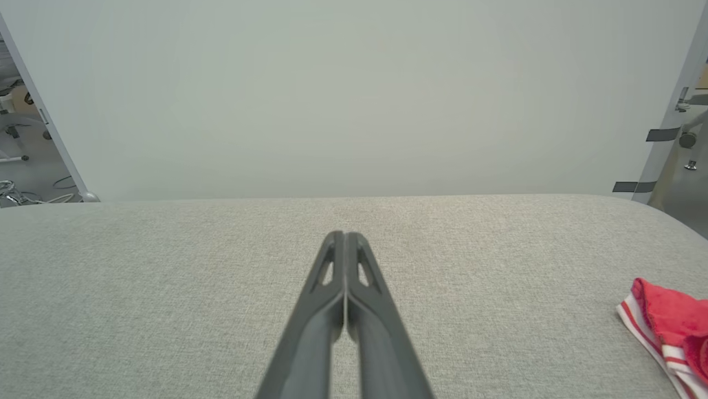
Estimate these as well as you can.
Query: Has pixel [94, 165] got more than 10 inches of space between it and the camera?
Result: yes
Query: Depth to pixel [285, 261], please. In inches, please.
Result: The depth is 13.0 inches.
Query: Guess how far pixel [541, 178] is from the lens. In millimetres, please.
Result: The depth is 617 millimetres.
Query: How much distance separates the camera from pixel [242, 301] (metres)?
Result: 0.282 metres, roughly.
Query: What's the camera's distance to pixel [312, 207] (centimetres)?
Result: The depth is 43.8 centimetres.
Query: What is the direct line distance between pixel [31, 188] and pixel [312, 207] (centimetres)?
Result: About 185.4 centimetres.
